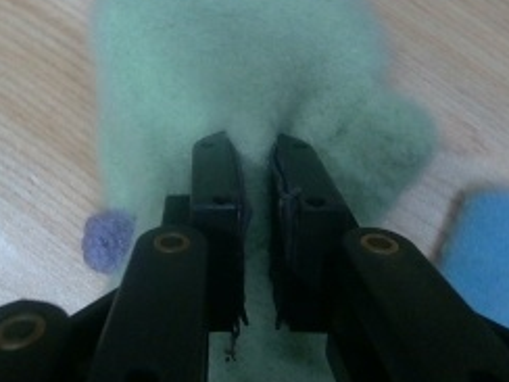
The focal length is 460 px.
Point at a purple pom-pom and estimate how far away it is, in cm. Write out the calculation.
Position in the image: (107, 236)
Edge pixels: (101, 272), (112, 210)
Span in the image = √((112 - 101)² + (272 - 210)²) = 63 px
Real span ≈ 1.6 cm
Depth = focal length × real span / span in the image = 460 × 1.6 / 63 = 11.7 cm
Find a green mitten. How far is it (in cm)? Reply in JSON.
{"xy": [178, 38], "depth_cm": 10.1}
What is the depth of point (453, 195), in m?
0.117
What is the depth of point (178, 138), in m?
0.094
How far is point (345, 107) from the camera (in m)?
0.102
